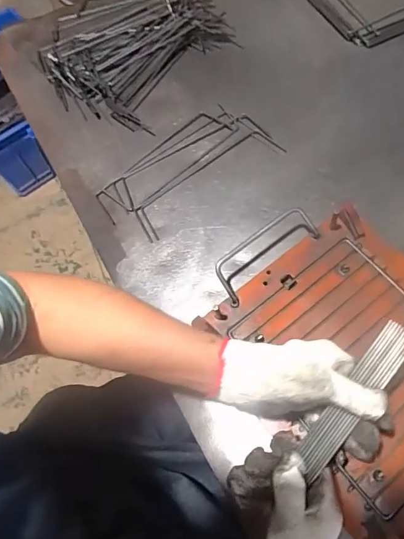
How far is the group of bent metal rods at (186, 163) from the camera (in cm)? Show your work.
Endpoints: (126, 213), (256, 122)
Real size ≈ 21.9 cm
Size in pixels = √((256 − 126)² + (213 − 122)²) = 159 px
Focal length ≈ 420 px
Depth = focal length × real size ÷ size in pixels = 420 × 21.9 ÷ 159 = 57.8 cm
